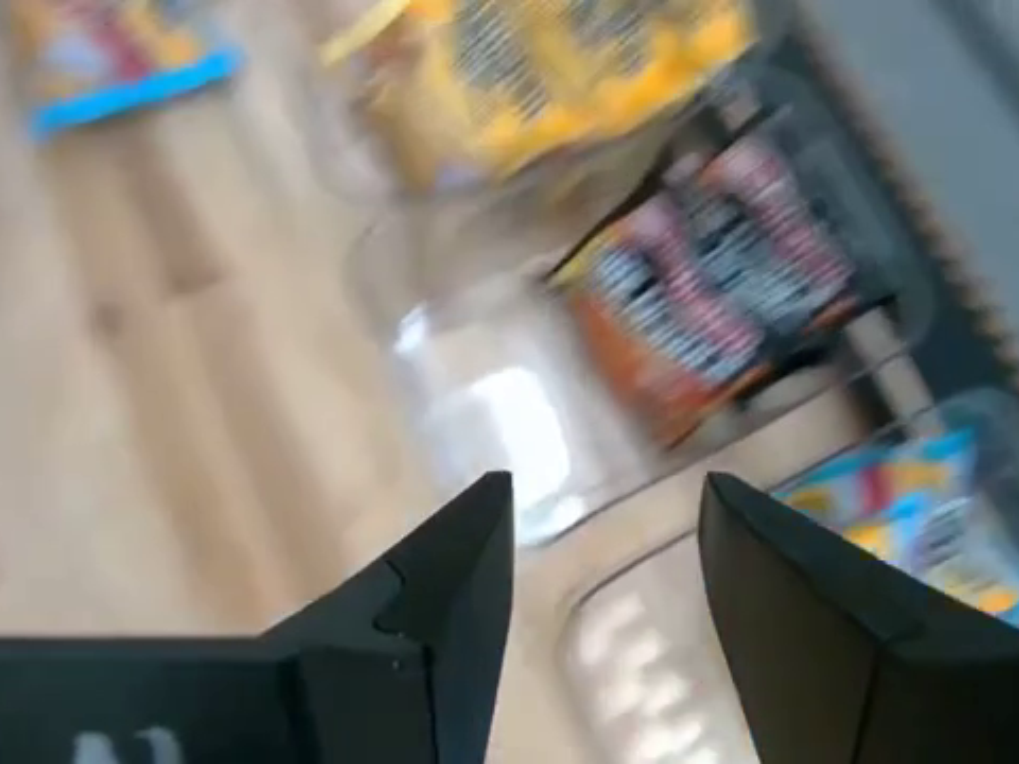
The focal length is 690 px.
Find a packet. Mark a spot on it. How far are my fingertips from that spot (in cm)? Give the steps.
Where the fingertips would meet: at (613, 503), depth ≈ 10.9 cm
Packet: at (676, 349), depth ≈ 35.7 cm
Forward = object depth - fingertip depth = 35.7 - 10.9 = 24.8 cm
Right of the fingertips ≈ 5.7 cm
Down from the fingertips ≈ -3.8 cm
Straight-line distance = √(forward² + right² + down²) = √(24.8² + 5.7² + (-3.8)²) = 25.7 cm
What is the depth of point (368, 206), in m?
0.437
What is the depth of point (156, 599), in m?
0.369
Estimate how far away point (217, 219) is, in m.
0.420
